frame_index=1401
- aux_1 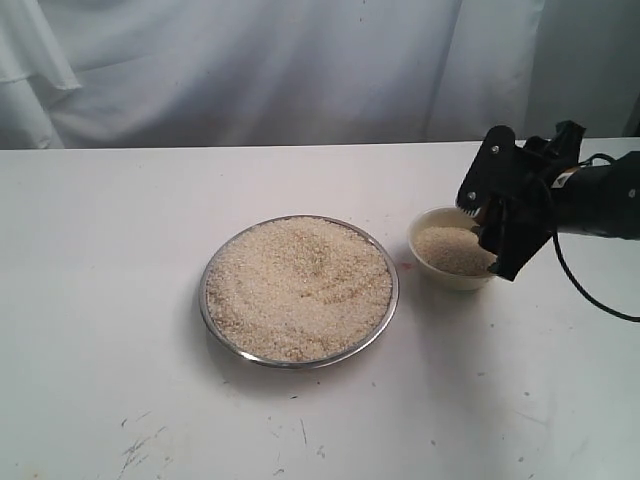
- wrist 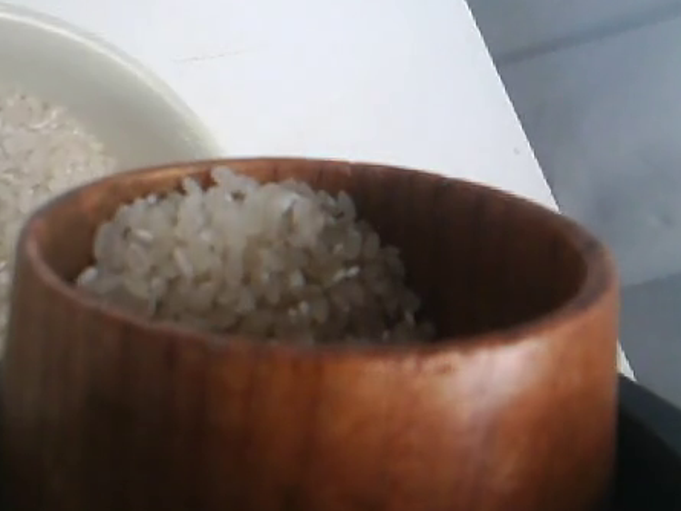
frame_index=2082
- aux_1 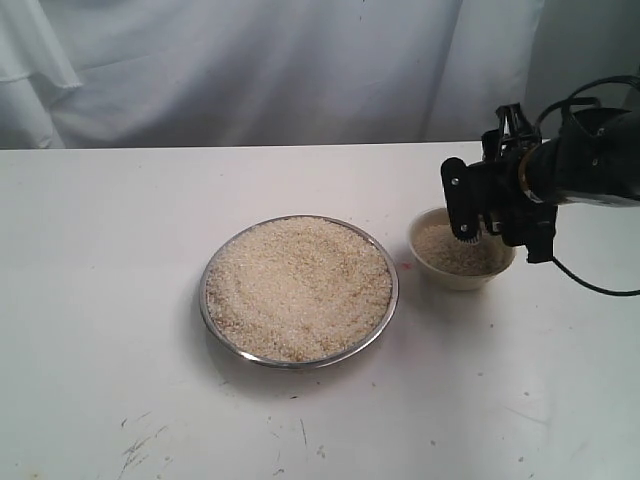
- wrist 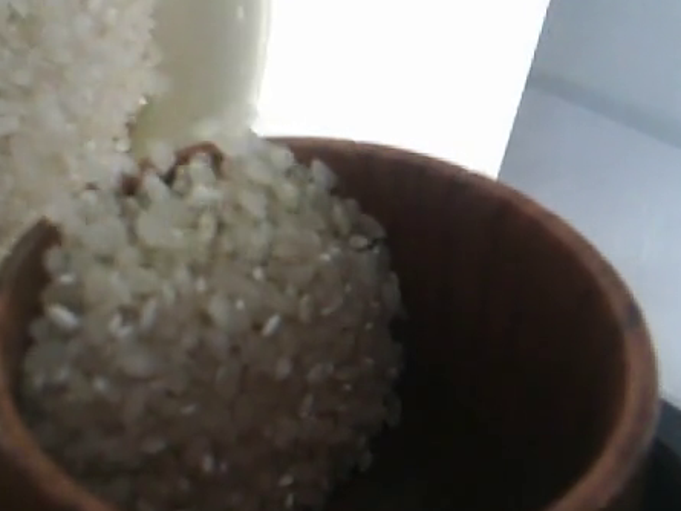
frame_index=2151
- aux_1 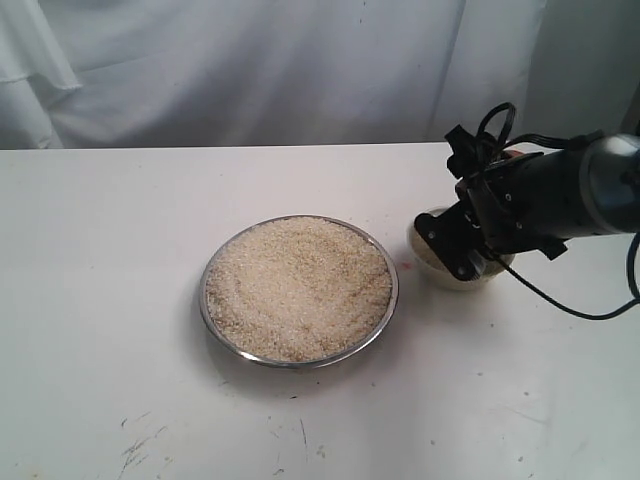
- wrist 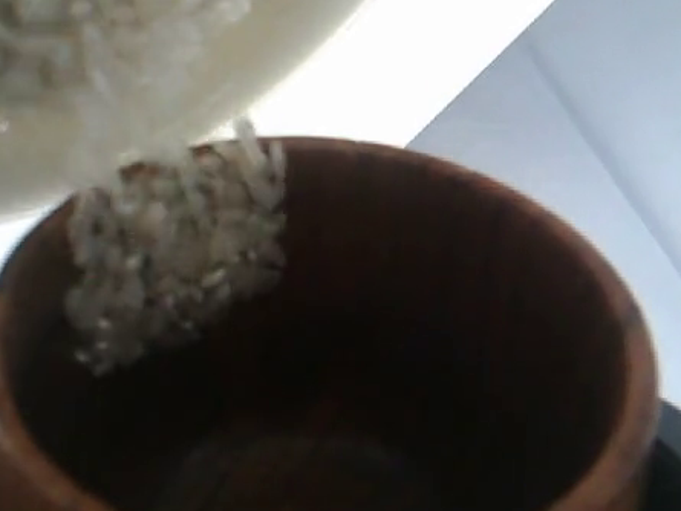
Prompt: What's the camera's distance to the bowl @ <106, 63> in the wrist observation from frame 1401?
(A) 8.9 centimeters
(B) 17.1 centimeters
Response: (B)

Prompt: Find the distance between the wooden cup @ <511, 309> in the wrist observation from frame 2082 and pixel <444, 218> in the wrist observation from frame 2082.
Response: 1.6 centimeters

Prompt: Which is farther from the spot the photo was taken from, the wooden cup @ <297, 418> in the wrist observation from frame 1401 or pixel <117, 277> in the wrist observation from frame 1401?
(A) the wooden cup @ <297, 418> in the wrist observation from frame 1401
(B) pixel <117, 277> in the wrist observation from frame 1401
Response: (B)

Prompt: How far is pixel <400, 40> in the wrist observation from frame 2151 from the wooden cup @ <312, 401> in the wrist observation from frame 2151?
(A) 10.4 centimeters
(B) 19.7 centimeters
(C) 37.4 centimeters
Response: (B)

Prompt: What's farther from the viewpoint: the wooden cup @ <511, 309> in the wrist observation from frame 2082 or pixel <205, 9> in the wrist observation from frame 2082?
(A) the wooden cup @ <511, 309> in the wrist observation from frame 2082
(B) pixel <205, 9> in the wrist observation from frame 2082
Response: (B)

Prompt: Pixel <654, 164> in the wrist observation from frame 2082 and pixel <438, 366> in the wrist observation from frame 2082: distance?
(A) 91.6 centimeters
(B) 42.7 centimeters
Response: (B)

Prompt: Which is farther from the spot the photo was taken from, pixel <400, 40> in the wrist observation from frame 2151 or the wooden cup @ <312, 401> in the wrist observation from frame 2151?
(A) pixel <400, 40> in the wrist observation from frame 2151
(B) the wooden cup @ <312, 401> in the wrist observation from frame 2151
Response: (A)

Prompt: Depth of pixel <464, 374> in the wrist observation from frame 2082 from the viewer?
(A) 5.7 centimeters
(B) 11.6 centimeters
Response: (B)

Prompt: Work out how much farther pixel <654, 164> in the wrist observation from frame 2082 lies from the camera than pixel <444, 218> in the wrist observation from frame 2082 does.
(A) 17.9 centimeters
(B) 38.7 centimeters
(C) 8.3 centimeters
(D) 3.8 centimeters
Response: (B)

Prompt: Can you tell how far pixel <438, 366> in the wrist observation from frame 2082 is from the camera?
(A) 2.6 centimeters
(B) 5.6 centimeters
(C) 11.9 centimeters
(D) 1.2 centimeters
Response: (C)

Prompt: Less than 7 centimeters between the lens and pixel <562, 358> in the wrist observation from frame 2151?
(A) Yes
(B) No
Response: (B)

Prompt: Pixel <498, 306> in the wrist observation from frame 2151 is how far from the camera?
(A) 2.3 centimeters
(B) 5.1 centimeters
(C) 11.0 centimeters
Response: (C)

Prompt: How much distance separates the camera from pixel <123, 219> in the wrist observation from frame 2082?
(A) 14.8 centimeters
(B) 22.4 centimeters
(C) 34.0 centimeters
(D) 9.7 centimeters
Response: (D)

